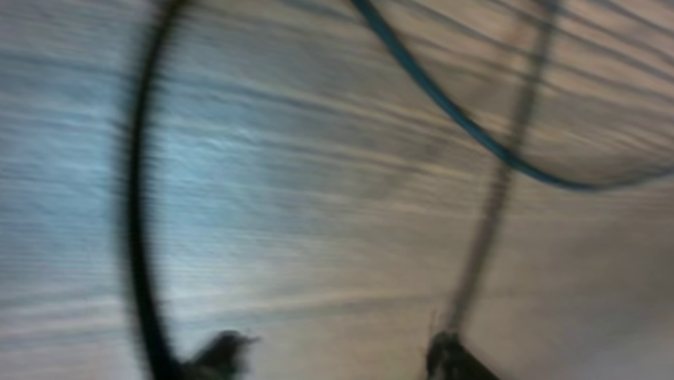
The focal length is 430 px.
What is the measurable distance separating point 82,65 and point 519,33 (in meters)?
0.130

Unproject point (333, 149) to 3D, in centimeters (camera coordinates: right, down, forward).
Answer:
(-0.1, -1.4, 15.0)

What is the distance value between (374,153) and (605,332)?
253mm

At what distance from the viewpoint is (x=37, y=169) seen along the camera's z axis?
0.131m

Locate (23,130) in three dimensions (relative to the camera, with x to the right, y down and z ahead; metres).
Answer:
(-0.089, -0.017, 0.123)

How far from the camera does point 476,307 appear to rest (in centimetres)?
23.7

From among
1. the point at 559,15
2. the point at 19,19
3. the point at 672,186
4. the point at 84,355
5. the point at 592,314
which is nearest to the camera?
the point at 19,19

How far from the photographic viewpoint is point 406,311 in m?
0.223

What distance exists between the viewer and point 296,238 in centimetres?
17.3

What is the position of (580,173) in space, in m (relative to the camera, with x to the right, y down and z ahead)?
(0.106, -0.007, 0.187)

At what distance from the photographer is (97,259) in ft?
0.516

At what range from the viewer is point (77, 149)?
13.0 cm

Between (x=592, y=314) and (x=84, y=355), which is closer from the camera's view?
(x=84, y=355)

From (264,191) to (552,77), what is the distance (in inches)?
4.33

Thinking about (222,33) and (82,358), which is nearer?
(222,33)

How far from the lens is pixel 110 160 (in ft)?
0.441

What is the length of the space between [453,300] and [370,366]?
0.065 metres

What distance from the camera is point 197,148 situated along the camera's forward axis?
138 millimetres

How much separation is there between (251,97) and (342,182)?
4.7 centimetres

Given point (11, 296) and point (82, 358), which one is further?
point (82, 358)

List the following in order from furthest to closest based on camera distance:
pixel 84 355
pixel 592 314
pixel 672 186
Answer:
1. pixel 592 314
2. pixel 672 186
3. pixel 84 355

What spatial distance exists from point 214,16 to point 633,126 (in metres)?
0.168

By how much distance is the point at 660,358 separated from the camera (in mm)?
351
